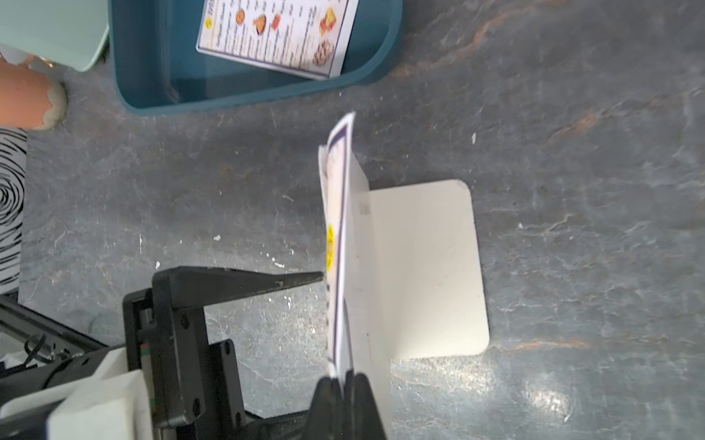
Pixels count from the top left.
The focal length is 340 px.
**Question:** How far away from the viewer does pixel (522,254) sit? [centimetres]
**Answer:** ~30.5 centimetres.

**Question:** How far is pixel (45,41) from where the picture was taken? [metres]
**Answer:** ~0.429 metres.

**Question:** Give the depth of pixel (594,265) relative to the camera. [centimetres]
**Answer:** ~28.6 centimetres.

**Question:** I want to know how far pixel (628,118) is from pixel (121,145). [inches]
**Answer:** ~24.0 inches.

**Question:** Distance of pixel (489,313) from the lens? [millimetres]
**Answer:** ~318 millimetres.

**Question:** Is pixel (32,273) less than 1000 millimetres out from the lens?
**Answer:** Yes.

